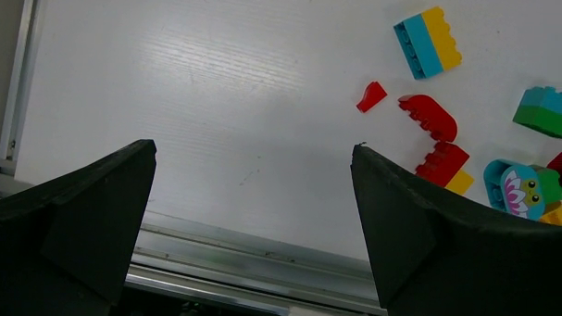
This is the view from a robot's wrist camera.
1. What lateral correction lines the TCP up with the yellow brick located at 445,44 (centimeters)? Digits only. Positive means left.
-19
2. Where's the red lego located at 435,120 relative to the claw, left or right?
right
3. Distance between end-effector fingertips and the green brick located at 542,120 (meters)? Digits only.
0.36
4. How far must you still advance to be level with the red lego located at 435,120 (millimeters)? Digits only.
146
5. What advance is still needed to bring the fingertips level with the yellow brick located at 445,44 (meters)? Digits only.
0.20
